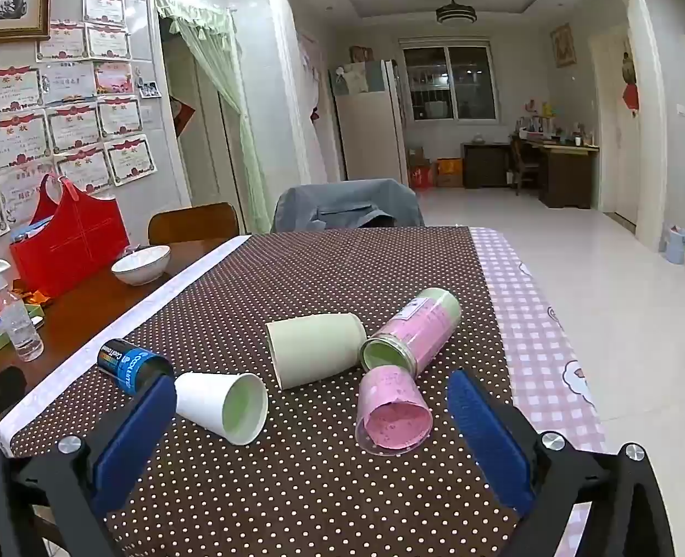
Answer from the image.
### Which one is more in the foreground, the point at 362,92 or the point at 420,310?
point at 420,310

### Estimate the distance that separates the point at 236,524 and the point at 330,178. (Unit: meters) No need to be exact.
3.4

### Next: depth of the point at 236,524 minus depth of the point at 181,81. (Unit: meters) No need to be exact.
-1.9

